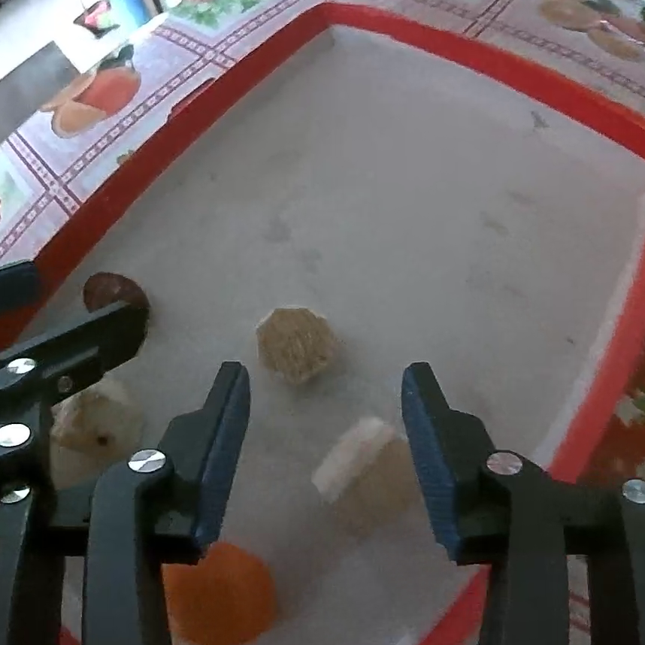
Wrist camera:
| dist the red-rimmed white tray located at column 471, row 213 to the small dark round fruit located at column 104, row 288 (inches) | 6.0 |
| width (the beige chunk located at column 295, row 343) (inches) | 0.9 |
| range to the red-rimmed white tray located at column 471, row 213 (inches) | 7.0 |
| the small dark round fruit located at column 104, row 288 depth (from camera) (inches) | 6.8 |
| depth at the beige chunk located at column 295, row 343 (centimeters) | 14.0 |
